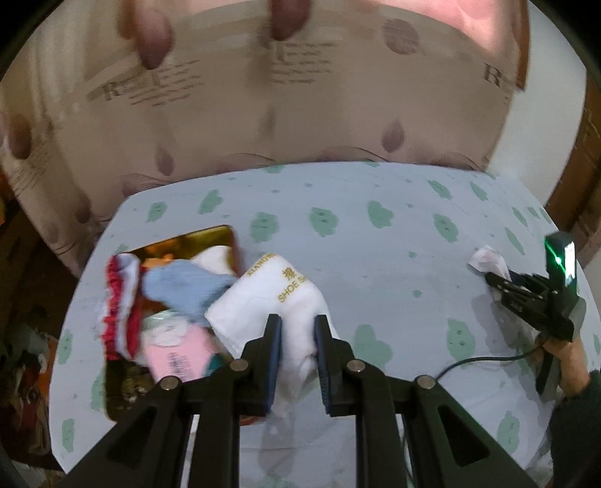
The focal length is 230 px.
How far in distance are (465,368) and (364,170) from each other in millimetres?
399

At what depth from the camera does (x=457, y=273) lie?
27.6 cm

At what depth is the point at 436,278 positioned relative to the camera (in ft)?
0.902

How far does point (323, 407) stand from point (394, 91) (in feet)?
1.665

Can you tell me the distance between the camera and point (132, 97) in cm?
28.3

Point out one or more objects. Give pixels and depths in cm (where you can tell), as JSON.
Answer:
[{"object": "white shoe-shine cloth", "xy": [268, 300], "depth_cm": 12.7}, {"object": "toffee tin", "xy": [112, 390]}]

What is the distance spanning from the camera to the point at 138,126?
0.337 metres

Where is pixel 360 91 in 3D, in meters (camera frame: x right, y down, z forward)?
(0.115, -0.303, 0.325)

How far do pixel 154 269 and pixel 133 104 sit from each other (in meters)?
0.371

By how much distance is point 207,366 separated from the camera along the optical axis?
0.161 meters

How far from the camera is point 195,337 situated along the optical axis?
181 millimetres

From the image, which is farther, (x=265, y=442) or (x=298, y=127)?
(x=298, y=127)

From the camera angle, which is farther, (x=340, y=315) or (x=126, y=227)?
(x=126, y=227)

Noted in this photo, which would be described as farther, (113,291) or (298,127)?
(298,127)

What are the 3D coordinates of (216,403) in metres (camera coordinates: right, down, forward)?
(-0.023, 0.042, 0.055)

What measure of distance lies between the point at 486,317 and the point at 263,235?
1.149ft

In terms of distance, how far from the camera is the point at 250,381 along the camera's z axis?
71mm

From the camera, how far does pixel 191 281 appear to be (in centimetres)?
19.8
